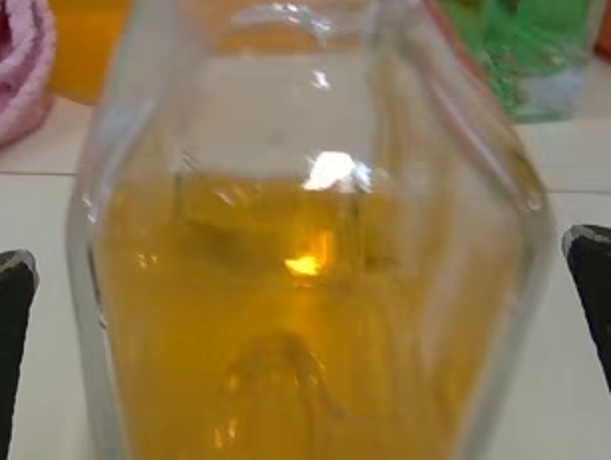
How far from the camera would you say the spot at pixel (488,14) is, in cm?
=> roughly 30.8 cm
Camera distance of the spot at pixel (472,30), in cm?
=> roughly 31.5 cm
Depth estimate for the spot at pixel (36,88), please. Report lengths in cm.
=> roughly 29.3 cm
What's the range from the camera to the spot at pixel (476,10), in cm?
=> roughly 31.0 cm
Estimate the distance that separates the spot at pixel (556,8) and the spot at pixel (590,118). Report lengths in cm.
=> roughly 6.3 cm
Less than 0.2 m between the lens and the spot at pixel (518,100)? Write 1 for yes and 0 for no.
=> 0
